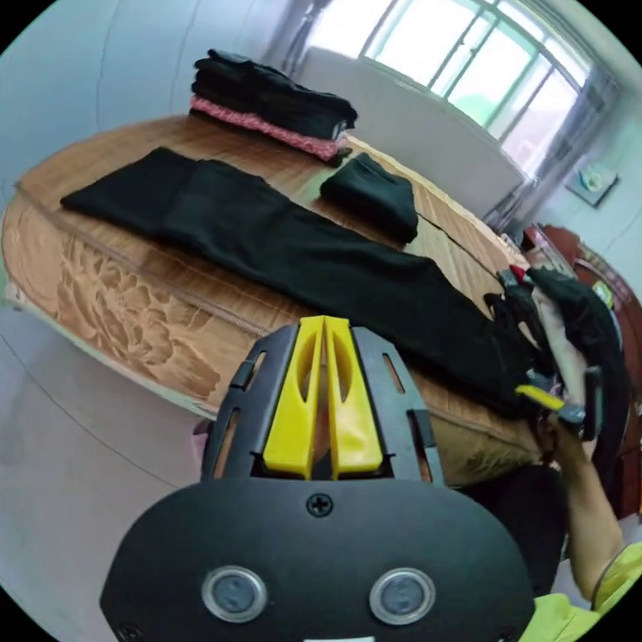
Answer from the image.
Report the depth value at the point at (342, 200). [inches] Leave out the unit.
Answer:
21.0
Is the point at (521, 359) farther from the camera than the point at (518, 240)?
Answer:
No.
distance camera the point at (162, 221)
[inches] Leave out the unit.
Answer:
11.0
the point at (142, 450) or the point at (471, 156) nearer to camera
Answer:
point at (142, 450)
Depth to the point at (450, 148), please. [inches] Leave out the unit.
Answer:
68.3
